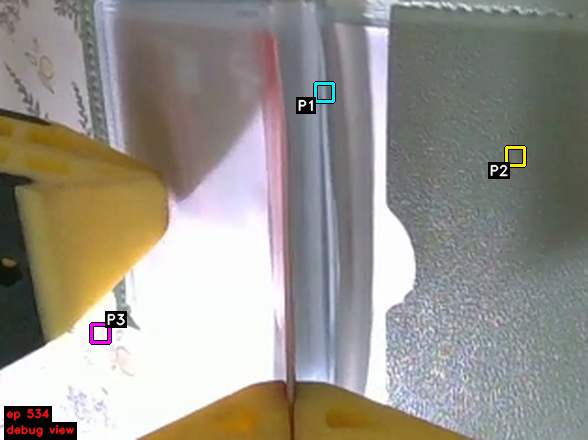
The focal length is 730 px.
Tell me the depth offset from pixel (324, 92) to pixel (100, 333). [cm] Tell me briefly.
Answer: Approximately 11.0 centimeters.
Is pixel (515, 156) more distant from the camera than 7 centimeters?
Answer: yes
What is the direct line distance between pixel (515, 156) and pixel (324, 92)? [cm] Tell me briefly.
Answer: It's about 4.1 centimeters.
